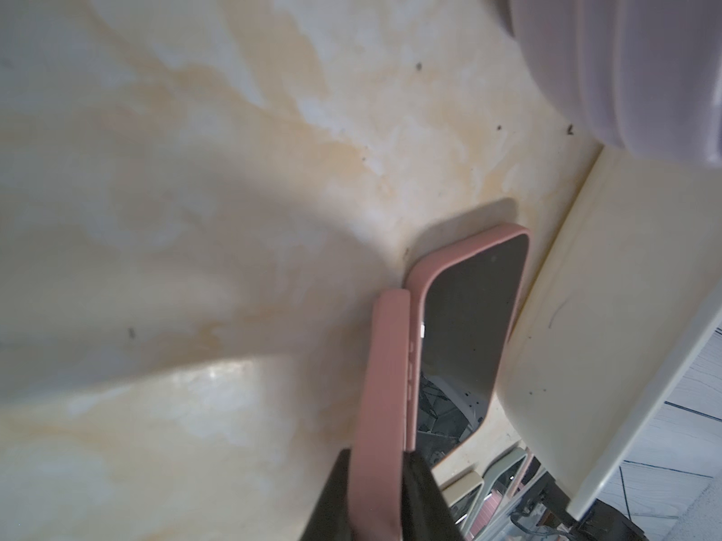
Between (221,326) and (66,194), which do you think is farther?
(221,326)

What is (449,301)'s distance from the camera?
125mm

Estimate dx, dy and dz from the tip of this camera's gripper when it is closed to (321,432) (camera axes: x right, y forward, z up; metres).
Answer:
(-0.020, 0.035, -0.011)

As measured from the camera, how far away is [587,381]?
15.0 cm

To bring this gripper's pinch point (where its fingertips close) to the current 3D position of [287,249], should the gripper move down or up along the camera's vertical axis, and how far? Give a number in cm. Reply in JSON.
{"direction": "up", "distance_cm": 6.0}

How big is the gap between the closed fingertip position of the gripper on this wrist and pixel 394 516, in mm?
33

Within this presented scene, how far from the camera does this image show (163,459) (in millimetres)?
90

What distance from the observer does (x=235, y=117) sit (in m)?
0.067

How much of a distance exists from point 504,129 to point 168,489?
16.5 centimetres

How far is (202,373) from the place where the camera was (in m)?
0.087

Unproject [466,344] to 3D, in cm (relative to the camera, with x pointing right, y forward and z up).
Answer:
(5.3, 14.9, -3.5)

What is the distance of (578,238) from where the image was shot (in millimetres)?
166

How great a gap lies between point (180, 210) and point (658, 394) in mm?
186

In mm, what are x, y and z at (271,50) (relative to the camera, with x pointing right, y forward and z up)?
(-19, 66, 43)

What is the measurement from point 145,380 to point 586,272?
19.4cm

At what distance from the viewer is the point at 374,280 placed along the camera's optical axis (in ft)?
0.363

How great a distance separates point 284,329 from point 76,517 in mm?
72

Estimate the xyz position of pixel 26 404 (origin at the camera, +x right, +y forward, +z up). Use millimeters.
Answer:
(-72, 66, -27)

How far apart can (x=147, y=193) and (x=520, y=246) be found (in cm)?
14.1

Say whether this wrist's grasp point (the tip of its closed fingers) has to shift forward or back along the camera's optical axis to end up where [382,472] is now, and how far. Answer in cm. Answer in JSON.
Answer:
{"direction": "back", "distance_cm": 2.7}

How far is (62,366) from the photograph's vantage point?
67 mm

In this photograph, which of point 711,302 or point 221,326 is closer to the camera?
point 221,326

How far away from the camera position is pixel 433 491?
6.9 cm

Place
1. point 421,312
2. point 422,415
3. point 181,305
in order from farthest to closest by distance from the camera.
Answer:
point 422,415 → point 421,312 → point 181,305

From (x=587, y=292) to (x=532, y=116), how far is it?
0.299ft

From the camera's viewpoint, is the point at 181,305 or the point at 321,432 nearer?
the point at 181,305

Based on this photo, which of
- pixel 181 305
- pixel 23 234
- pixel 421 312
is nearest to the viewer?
pixel 23 234
